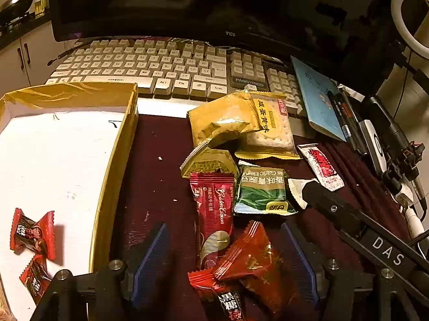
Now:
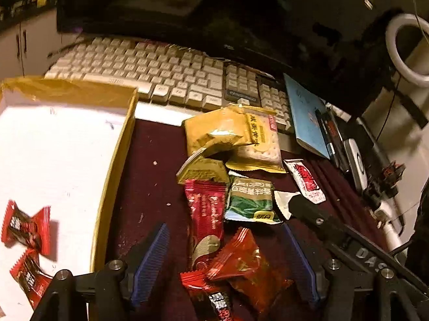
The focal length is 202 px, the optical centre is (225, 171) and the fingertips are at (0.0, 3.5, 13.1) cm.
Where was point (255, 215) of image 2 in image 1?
[267, 206]
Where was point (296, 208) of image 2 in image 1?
[311, 197]
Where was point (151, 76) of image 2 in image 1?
[152, 71]
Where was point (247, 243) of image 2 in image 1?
[259, 237]
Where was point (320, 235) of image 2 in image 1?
[336, 224]
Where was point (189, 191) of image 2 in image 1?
[193, 185]
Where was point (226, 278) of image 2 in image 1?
[235, 277]
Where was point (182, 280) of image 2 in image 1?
[189, 280]
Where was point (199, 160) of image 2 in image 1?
[206, 151]
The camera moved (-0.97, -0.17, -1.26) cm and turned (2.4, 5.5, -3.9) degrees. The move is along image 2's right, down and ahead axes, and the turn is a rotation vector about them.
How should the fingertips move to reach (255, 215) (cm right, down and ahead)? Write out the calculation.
Same point in image 1: (267, 206)
Lens distortion: small
Corrected for the turn = (267, 206) rotated by (-2.4, -5.5, 3.9) degrees = (245, 216)
Disparity in x = 245 - 255 = -10 px
Pixels from centre = 245 - 225 = 20 px
Depth = (focal length * move right - pixels from centre * move ahead) / disparity = (202 * (-0.97) - 20 * (-1.26)) / (-10) = (-195.94 - (-25.2)) / (-10) = -170.74 / (-10) = 17.1 cm
Right of the camera = (x - centre x) * depth / focal length = (255 - 225) * 17.1 / 202 = 2.5 cm
Down from the camera = (y - centre y) * depth / focal length = (215 - 171) * 17.1 / 202 = 3.7 cm
From the fingertips = (right, down, depth) - fingertips = (2.5, 3.7, 17.1) - (0.0, 3.5, 13.1) = (2.5, 0.2, 4.0) cm
Between the fingers? no
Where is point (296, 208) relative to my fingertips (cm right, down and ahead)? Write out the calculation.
Same point in image 1: (311, 197)
Lens distortion: small
Corrected for the turn = (311, 197) rotated by (-2.4, -5.5, 3.9) degrees = (287, 210)
Disparity in x = 287 - 296 = -9 px, too small to triangulate
Estimated depth ≈ 15.7 cm
Right of the camera ≈ 5.9 cm
Down from the camera ≈ 3.1 cm
From the fingertips = (right, down, depth) - fingertips = (5.9, 3.1, 15.7) - (0.0, 3.5, 13.1) = (5.9, -0.4, 2.6) cm
Between the fingers? no
